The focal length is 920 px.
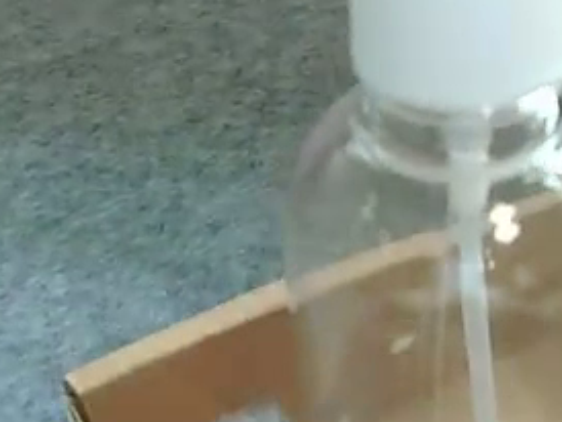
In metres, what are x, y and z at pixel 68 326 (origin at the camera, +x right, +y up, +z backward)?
(-0.053, -0.029, -0.230)

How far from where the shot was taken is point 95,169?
0.285 m

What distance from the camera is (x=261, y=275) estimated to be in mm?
235

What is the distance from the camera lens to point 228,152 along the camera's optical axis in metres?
0.282

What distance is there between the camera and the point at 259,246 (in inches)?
9.62

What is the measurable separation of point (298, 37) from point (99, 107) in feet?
0.239

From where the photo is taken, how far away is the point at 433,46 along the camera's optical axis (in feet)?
0.315

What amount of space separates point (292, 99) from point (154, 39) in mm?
68

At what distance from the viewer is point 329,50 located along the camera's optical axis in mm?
321

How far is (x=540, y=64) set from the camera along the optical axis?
98 mm

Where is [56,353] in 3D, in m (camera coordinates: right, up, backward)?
(-0.054, -0.034, -0.223)

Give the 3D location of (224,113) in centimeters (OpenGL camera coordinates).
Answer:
(-1.8, 3.1, -29.9)

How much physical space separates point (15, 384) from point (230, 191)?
8.3 centimetres

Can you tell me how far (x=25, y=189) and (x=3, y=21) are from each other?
11.4cm

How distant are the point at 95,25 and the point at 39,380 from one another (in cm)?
17.7

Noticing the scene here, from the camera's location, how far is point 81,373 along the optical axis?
0.156 meters

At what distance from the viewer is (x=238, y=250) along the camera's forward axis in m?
0.244
